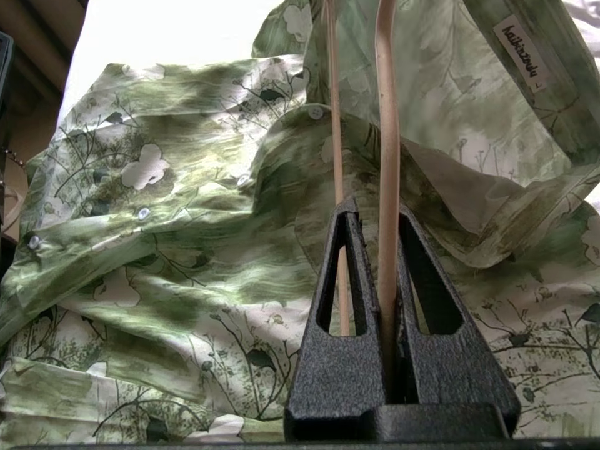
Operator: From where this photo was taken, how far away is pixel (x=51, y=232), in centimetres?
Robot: The depth is 40.7 centimetres.
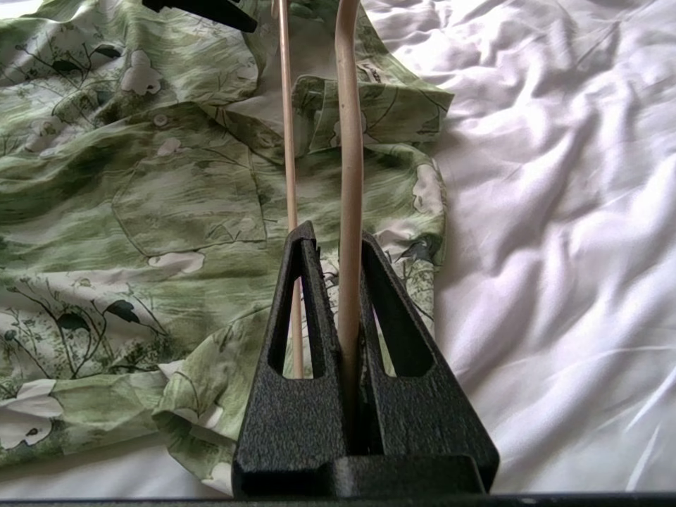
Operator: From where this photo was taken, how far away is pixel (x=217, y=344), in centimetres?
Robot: The depth is 28.8 centimetres.
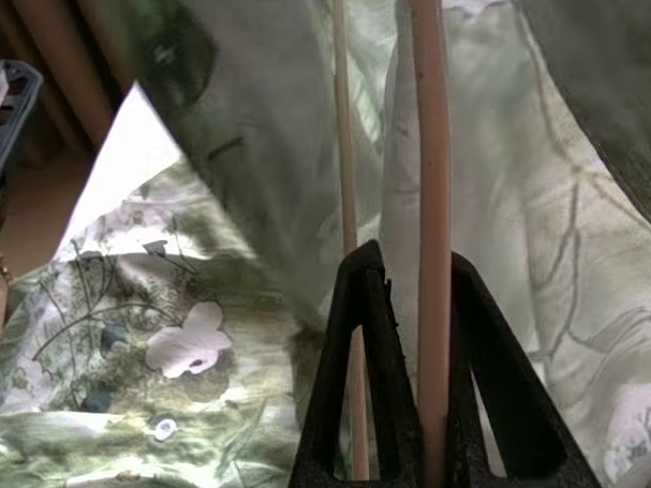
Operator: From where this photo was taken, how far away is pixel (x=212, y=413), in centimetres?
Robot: The depth is 36.3 centimetres.
